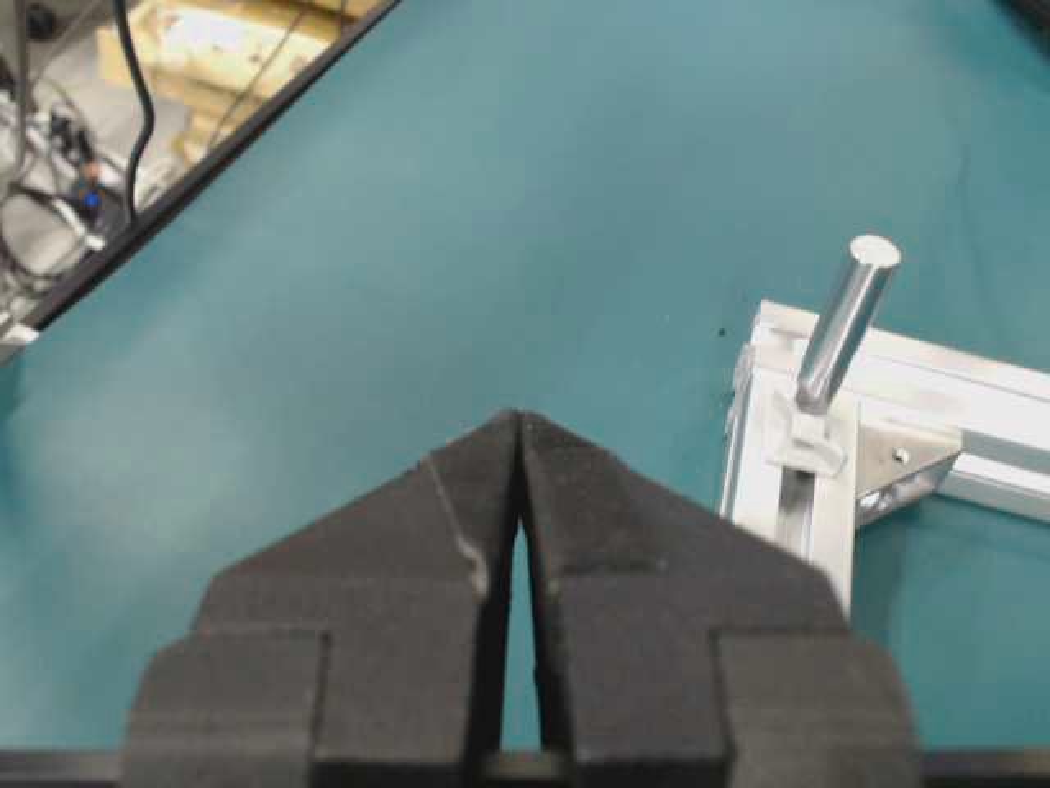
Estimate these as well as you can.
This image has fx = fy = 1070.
For a two-finger grasp, how wide is the corner pin located at (845,329), in centimetres?

1.1 cm

